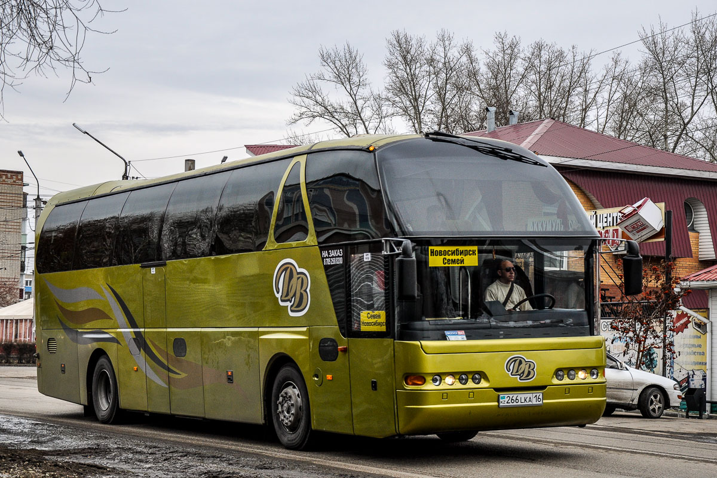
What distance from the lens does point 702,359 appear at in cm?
2364

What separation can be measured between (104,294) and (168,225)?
7.64ft

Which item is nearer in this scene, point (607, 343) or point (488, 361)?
point (488, 361)

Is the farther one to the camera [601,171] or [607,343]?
[601,171]

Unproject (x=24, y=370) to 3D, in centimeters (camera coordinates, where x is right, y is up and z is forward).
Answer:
(-1334, -526, 3944)

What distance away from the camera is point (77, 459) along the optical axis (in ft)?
33.9

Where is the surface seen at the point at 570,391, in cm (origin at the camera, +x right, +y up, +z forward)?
(221, -158, 1029)

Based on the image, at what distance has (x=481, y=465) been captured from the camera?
10.1 m

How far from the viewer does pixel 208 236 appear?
43.1 ft

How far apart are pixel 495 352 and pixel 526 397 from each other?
57 centimetres

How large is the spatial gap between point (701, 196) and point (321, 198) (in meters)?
26.3

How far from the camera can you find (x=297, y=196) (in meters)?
11.5

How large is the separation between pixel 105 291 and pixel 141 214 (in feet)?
5.28

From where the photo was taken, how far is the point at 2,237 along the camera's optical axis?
212 feet

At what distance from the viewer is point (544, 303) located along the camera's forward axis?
409 inches

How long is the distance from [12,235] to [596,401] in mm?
60335

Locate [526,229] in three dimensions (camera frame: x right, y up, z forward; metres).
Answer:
(1.74, 0.10, 10.29)

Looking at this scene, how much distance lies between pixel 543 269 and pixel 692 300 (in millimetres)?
24065

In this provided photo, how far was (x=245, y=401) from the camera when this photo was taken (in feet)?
40.6

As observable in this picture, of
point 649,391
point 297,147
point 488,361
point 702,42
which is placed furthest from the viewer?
point 702,42

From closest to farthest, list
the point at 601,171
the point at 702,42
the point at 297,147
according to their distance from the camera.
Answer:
the point at 297,147
the point at 601,171
the point at 702,42

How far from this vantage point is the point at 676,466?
10102 mm

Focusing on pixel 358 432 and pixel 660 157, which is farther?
pixel 660 157
